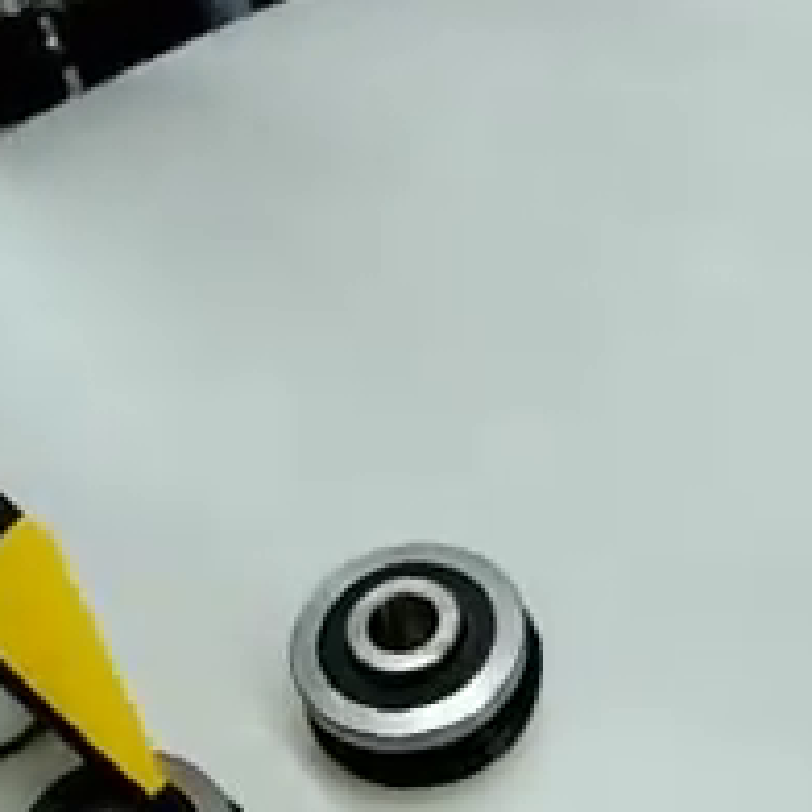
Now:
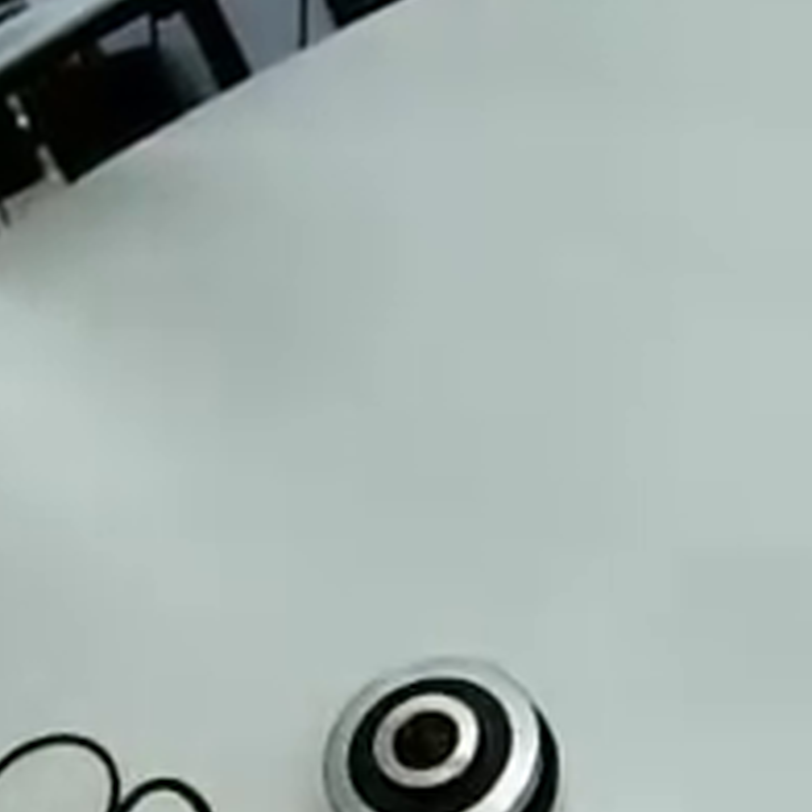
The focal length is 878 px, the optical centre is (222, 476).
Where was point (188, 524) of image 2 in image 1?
[177, 406]
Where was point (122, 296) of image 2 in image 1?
[134, 191]
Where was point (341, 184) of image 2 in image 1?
[368, 102]
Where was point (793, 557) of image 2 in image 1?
[799, 491]
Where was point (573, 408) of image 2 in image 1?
[584, 325]
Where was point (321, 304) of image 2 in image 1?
[335, 209]
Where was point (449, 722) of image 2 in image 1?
[429, 607]
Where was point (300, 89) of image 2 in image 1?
[335, 14]
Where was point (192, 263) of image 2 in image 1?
[209, 164]
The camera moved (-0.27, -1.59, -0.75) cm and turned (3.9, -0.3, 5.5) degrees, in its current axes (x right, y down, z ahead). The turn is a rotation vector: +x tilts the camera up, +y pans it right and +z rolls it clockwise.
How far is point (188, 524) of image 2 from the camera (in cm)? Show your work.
Match in image 1: (177, 406)
Lens distortion: small
Without the rotation = (177, 406) rotated by (-3.9, 0.3, -5.5) degrees = (178, 470)
Disparity in y = 470 - 524 = -54 px
Pixels from centre = 470 - 476 = -6 px
Depth = (focal length * move down - pixels from centre * move ahead) / disparity = (878 * (-1.59) - (-6) * (-0.75)) / (-54) = (-1396.02 - 4.5) / (-54) = -1400.52 / (-54) = 25.9 cm
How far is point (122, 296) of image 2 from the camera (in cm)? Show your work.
Match in image 1: (134, 191)
Lens distortion: too large to triangulate
Depth by eye ≈ 40.4 cm
